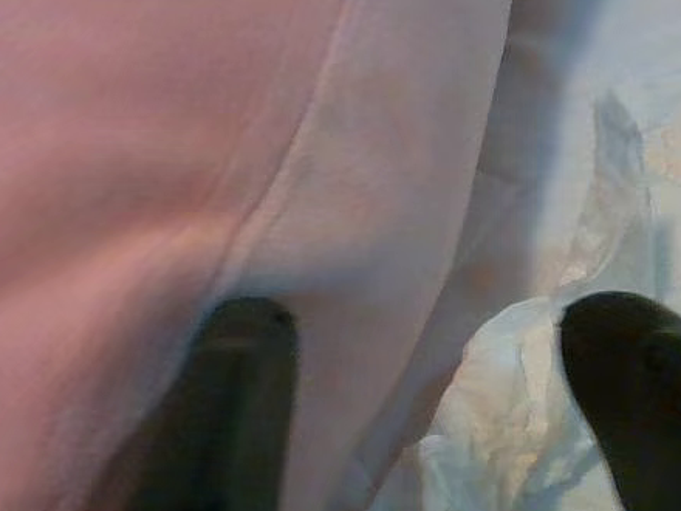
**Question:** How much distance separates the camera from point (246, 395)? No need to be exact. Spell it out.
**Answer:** three inches

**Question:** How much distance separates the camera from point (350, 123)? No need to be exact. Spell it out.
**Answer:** five inches

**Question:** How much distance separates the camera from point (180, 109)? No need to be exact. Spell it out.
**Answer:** four inches

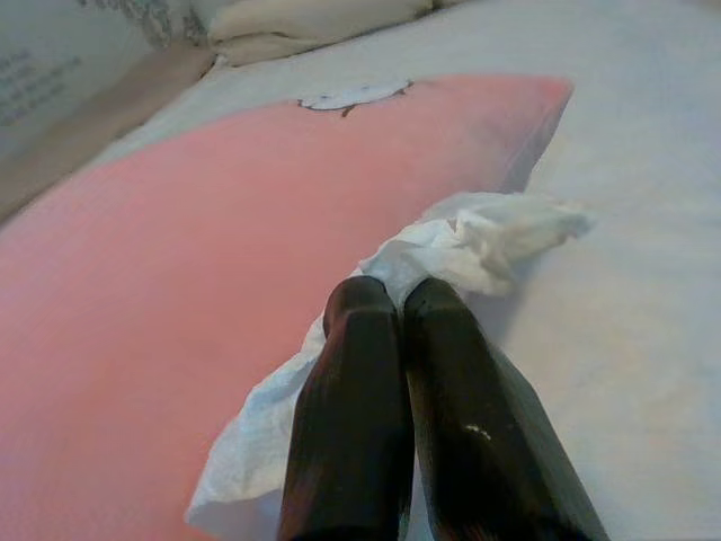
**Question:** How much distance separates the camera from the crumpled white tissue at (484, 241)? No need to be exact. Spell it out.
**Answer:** four inches

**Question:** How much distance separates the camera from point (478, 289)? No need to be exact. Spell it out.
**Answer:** four inches

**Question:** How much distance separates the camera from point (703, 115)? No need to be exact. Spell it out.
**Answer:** fifteen inches

